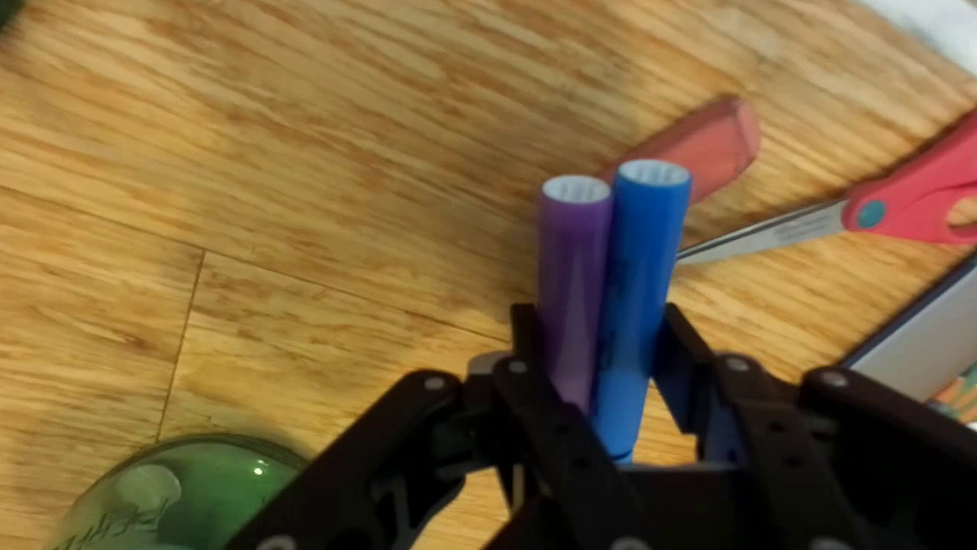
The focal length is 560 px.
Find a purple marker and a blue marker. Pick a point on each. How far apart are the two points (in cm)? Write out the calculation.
Purple marker: at (575, 203), depth ≈ 12.8 cm
Blue marker: at (652, 182), depth ≈ 12.9 cm
Difference in the image plane ≈ 1.9 cm
Depth difference = 12.9 - 12.8 = 0.1 cm
Total distance = √(difference in the image plane² + depth difference²) = √(1.9² + 0.1²) = 1.9 cm
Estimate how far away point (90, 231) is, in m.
0.155
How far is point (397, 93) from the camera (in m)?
0.151
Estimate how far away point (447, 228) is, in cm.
16.9
